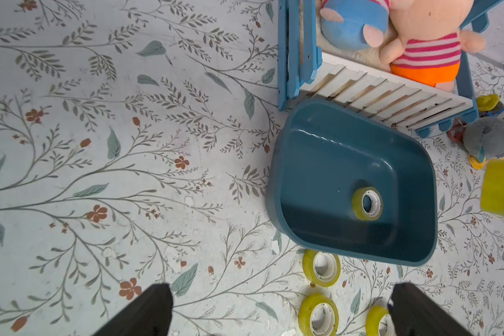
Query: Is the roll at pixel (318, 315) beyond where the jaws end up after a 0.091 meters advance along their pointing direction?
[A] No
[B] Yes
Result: [B]
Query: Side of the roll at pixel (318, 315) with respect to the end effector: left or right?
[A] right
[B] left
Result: [A]
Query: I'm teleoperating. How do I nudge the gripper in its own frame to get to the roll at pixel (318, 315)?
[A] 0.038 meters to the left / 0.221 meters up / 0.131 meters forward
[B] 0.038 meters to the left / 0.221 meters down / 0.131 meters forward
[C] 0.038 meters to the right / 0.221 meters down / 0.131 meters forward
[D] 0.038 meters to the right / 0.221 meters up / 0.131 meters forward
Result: [C]
